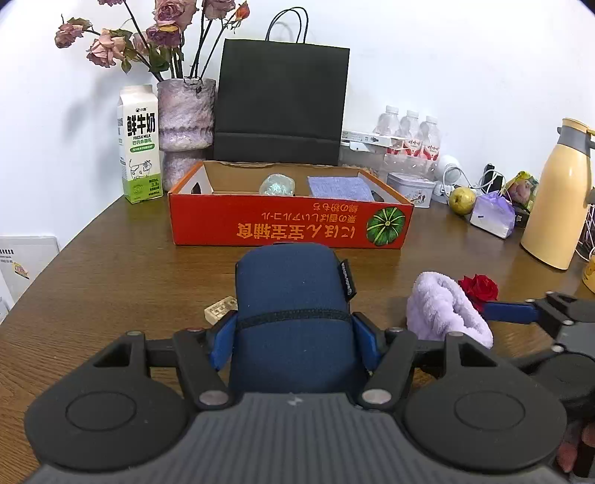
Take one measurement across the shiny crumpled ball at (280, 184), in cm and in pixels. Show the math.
Physical size ≈ 5.7 cm
Endpoints: (262, 184), (295, 185)
Apparent size = √((295 − 262)² + (185 − 184)²) = 33 px
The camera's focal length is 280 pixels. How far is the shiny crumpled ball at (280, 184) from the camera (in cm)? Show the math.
Depth = focal length × physical size ÷ apparent size = 280 × 5.7 ÷ 33 = 48.4 cm
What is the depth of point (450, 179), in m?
0.656
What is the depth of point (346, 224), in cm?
35.9
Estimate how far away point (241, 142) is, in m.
0.511
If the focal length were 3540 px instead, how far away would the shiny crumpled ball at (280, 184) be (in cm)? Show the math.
Depth = focal length × physical size ÷ apparent size = 3540 × 5.7 ÷ 33 = 611.5 cm
